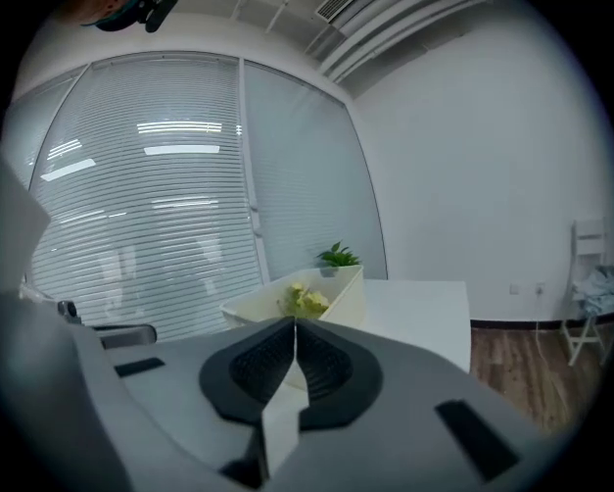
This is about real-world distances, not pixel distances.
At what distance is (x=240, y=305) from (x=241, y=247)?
28.2 cm

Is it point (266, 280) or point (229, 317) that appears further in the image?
point (266, 280)

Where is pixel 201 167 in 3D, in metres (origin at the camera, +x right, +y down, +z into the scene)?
(-0.421, -0.320, 0.475)

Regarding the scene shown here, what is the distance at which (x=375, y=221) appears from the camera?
117.3 cm

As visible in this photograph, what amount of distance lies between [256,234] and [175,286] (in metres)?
0.35

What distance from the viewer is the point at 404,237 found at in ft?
3.75

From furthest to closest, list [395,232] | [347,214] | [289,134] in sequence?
[395,232] → [347,214] → [289,134]

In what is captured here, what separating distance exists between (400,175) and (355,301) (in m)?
1.28

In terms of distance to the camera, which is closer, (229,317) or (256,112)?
(229,317)

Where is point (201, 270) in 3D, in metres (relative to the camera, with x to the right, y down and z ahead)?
(-0.383, 0.090, 0.462)

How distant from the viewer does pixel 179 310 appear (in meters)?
0.39

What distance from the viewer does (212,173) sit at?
0.51 metres

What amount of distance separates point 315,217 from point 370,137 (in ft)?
3.71

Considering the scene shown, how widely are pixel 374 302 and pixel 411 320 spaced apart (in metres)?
0.17

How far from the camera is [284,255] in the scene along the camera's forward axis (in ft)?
2.16

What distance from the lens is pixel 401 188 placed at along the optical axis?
1.12m

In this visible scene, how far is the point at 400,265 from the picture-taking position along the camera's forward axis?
117.4 centimetres

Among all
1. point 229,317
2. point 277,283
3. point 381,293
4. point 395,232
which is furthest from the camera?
point 395,232

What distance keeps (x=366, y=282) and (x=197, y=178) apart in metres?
0.88

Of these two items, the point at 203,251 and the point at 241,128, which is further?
the point at 241,128

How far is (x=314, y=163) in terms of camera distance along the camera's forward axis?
831 millimetres

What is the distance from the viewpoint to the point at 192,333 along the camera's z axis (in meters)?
0.40

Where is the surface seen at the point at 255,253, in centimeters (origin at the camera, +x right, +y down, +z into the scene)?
(-21.2, 3.0, 58.3)
